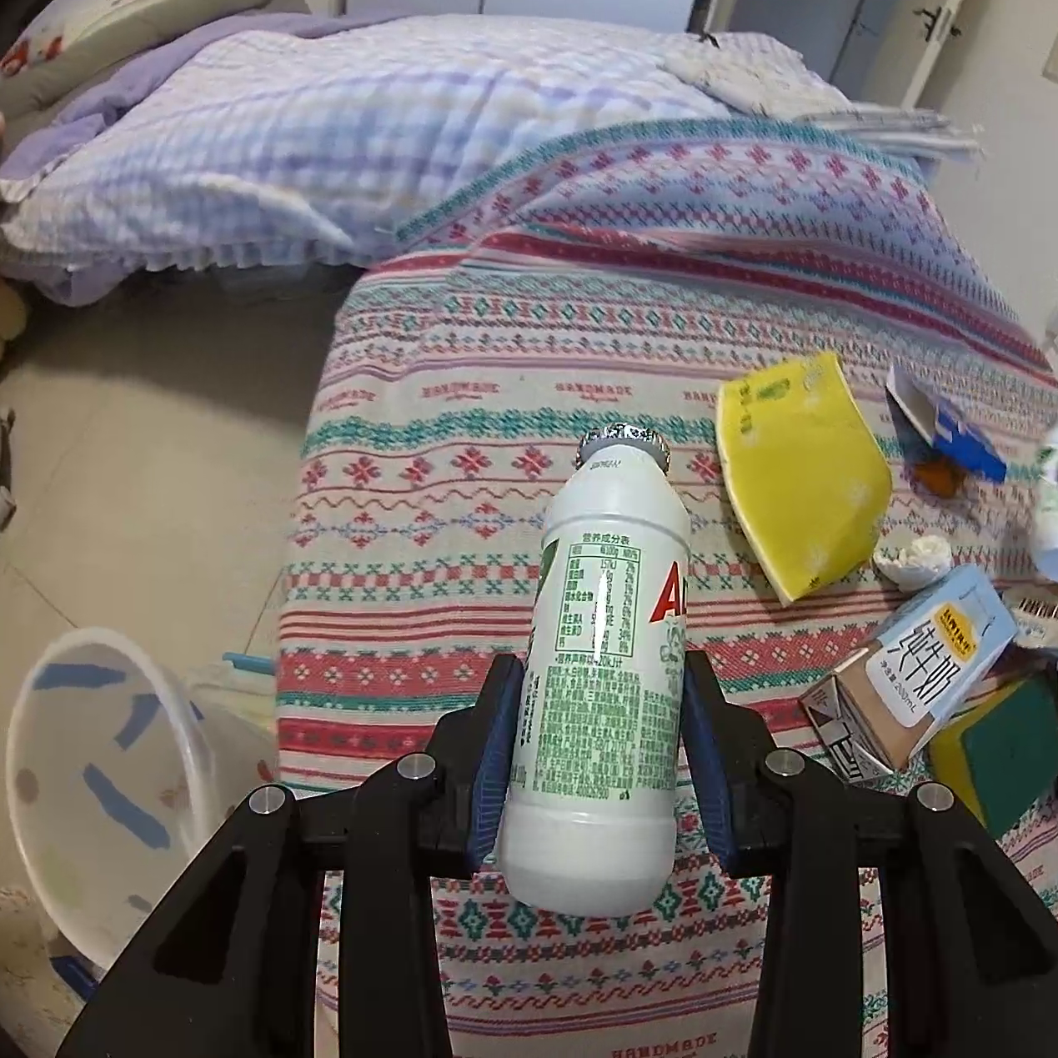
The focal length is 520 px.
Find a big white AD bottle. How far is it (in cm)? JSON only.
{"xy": [603, 667], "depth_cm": 9.4}
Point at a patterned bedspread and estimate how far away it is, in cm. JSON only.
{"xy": [469, 475], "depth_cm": 22.9}
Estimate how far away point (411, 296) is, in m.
0.294
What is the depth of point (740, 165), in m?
0.277
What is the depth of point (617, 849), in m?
0.079
